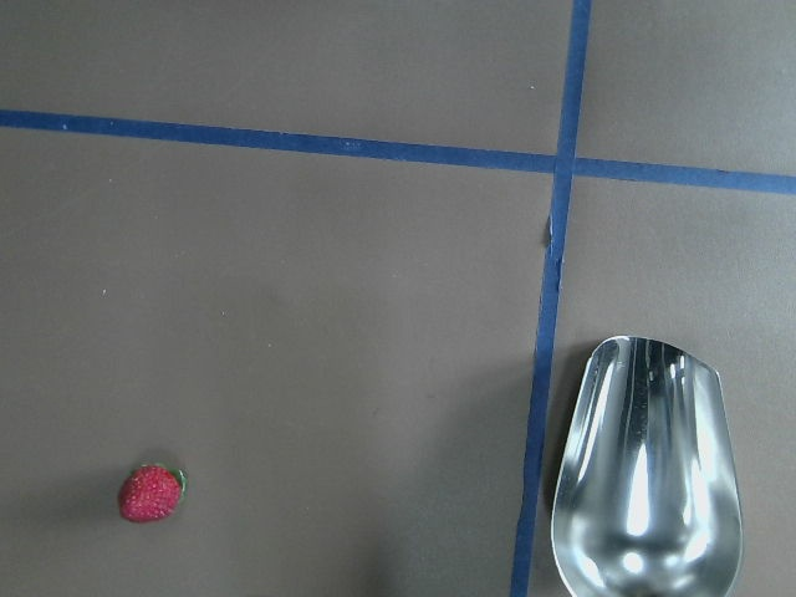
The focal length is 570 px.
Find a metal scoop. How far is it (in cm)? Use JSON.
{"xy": [647, 478], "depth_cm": 31.0}
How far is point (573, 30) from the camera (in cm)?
32.0
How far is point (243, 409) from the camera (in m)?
0.34
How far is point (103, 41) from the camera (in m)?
0.33
